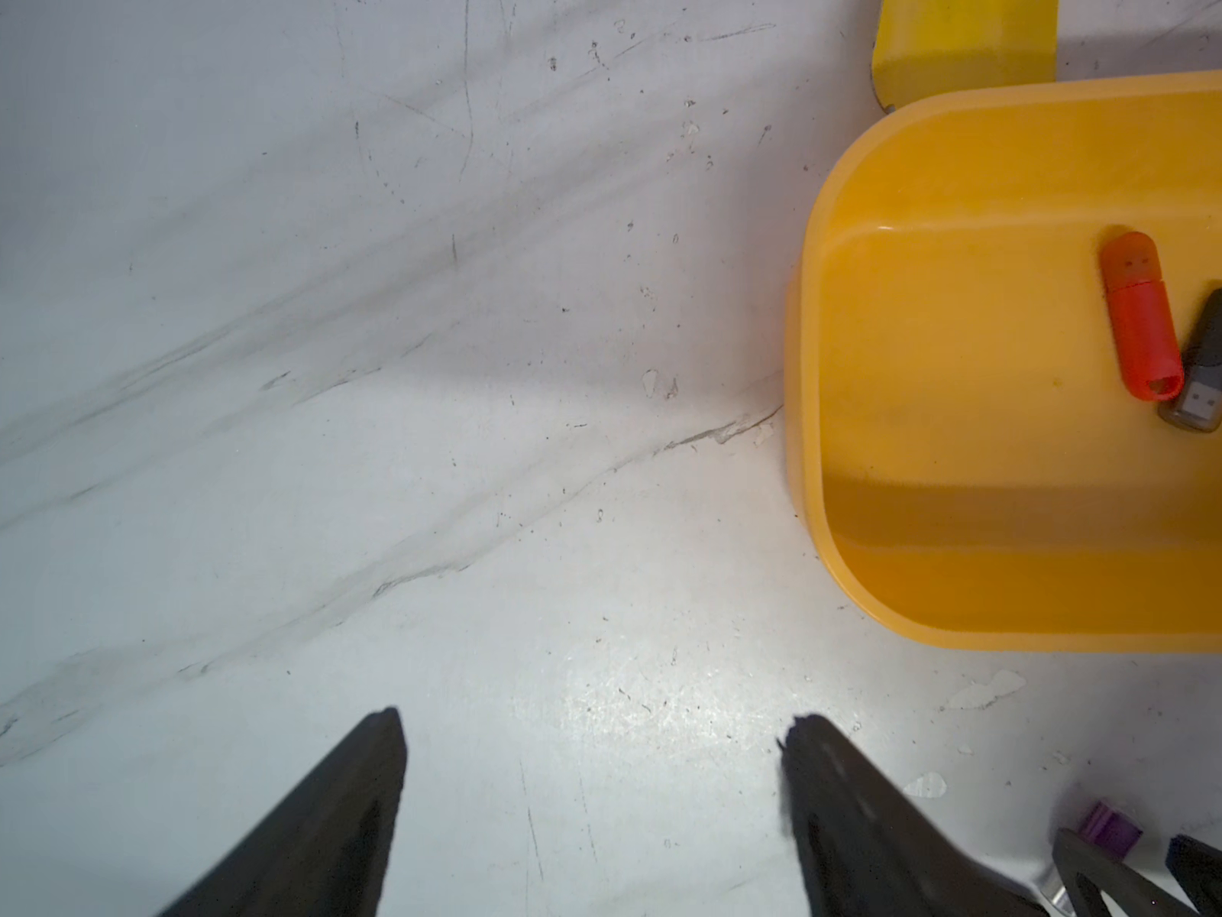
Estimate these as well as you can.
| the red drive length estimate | 65 mm. |
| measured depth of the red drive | 206 mm. |
